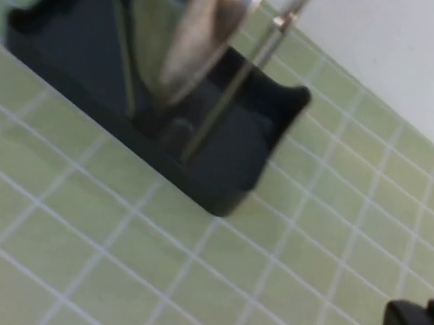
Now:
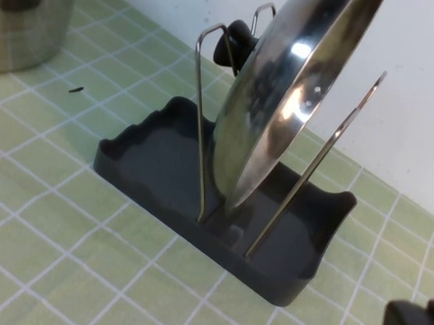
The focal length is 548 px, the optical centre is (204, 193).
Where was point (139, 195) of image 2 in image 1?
[64, 83]
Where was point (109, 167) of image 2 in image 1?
[23, 45]
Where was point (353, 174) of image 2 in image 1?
[316, 62]
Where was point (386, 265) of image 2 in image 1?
[339, 170]
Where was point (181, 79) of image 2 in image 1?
out of view
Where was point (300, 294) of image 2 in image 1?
[244, 202]
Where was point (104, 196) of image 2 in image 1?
[20, 82]
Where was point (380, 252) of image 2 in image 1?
[334, 155]
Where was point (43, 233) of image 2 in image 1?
out of view
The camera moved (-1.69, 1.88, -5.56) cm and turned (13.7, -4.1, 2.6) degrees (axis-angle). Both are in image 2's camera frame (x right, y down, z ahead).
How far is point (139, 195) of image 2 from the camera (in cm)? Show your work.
Match in image 1: (64, 83)
Lens distortion: small
Corrected for the turn = (64, 83) rotated by (-13.7, 4.1, -2.6) degrees = (106, 222)
Parallax in x = 106 - 139 = -33 px
Pixels from centre = 106 - 204 = -98 px
Depth = (focal length × move right - pixels from centre × move ahead) / parallax = (548 × (-1.69) - (-98) × (-5.56)) / (-33) = (-926.12 - 544.88) / (-33) = -1471 / (-33) = 44.6 cm
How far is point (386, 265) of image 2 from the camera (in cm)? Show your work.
Match in image 1: (339, 170)
Lens distortion: small
Corrected for the turn = (339, 170) rotated by (-13.7, 4.1, -2.6) degrees = (386, 296)
Parallax in y = 296 - 265 = 31 px
Pixels from centre = 296 - 193 = 103 px
Depth = (focal length × move down - pixels from centre × move ahead) / parallax = (548 × 1.88 - 103 × (-5.56)) / 31 = (1030.24 - (-572.68)) / 31 = 1602.92 / 31 = 51.7 cm
